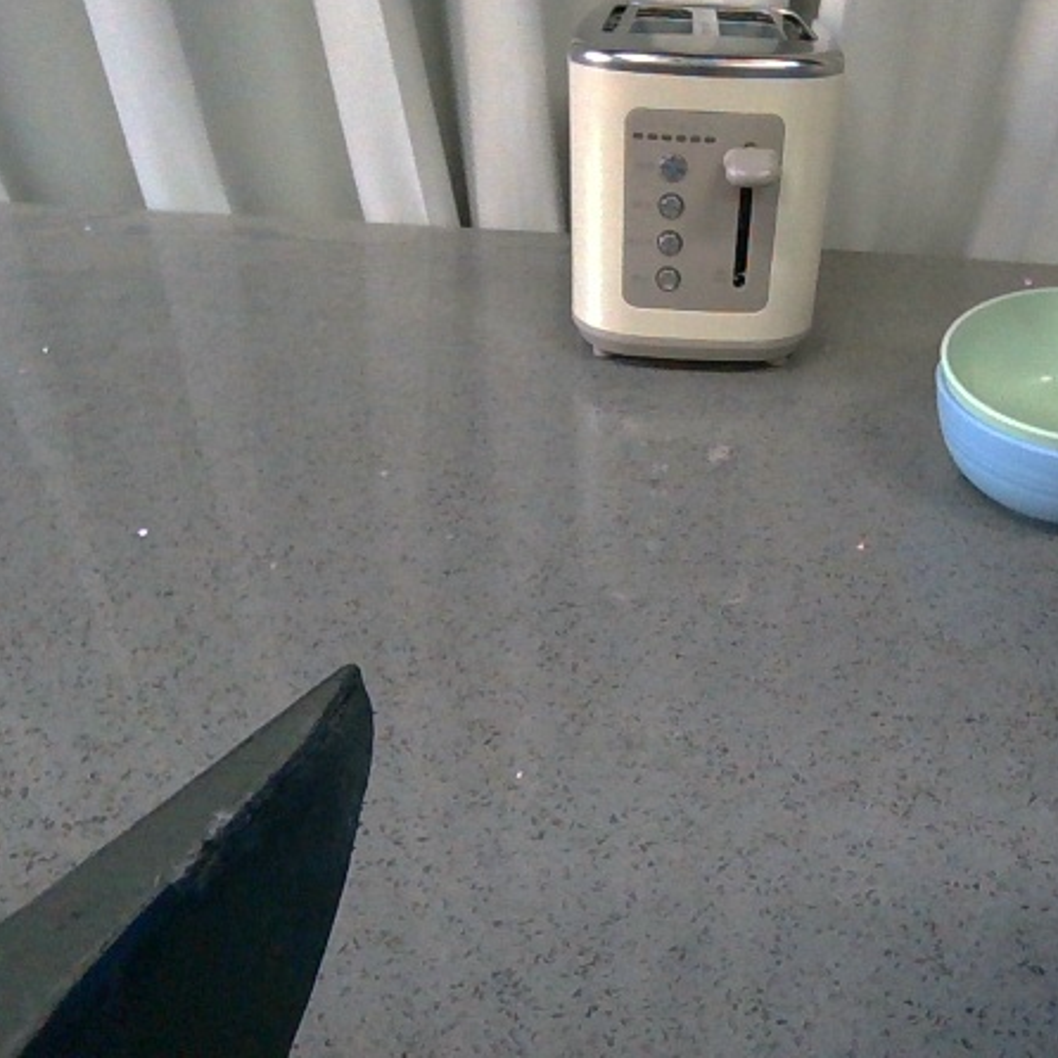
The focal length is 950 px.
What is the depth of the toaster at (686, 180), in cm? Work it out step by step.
Actual size ≈ 14.0 cm
Edges: (572, 176), (825, 187)
Size in pixels = √((825 - 572)² + (187 - 176)²) = 253 px
Depth = focal length · actual size / size in pixels = 950 · 14.0 / 253 = 52.6 cm
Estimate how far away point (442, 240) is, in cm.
77.8
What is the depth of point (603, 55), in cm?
48.5
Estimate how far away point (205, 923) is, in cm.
7.0
